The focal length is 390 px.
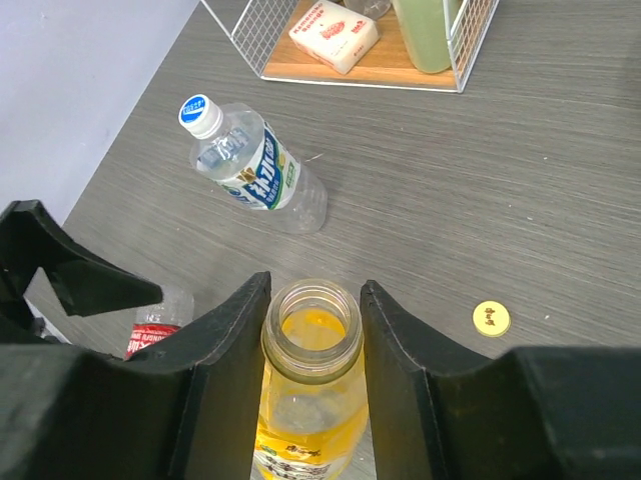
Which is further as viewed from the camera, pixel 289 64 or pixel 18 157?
pixel 18 157

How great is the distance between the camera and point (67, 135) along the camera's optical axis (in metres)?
0.696

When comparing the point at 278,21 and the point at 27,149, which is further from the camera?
the point at 27,149

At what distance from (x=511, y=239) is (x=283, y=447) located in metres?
0.293

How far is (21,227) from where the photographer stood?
27.7 centimetres

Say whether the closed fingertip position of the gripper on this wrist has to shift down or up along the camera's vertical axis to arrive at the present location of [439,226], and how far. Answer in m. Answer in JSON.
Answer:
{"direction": "up", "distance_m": 0.031}

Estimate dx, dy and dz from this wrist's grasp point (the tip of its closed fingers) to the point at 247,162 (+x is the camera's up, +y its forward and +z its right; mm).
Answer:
(83, 179, -59)

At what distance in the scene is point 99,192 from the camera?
666mm

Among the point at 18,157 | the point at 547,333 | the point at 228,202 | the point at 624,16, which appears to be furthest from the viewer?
the point at 18,157

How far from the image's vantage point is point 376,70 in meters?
0.485

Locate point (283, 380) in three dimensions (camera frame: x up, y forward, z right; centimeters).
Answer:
(-4.8, 13.3, -1.3)

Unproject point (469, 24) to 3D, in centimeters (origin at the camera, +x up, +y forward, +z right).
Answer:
(22.7, 40.8, 15.5)

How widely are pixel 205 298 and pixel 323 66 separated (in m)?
0.341

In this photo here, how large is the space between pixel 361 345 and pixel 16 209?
0.897 ft

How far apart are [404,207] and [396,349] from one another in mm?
349

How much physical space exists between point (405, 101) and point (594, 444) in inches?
18.79

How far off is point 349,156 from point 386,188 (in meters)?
0.068

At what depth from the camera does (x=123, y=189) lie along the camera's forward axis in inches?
25.18

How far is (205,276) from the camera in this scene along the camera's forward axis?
50.2 centimetres

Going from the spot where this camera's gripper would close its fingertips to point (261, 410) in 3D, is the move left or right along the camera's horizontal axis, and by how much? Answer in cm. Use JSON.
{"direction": "left", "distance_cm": 2.0}

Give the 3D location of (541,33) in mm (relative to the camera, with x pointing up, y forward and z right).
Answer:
(224, 420, 238)

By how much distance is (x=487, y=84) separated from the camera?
42.6 cm

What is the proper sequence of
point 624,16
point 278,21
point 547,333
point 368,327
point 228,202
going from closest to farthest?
point 368,327 < point 547,333 < point 624,16 < point 228,202 < point 278,21

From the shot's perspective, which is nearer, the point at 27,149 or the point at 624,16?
the point at 624,16

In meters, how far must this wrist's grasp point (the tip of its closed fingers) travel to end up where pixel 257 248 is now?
0.341

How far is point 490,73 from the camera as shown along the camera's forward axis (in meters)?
0.429

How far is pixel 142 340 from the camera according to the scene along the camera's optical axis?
43.1 cm
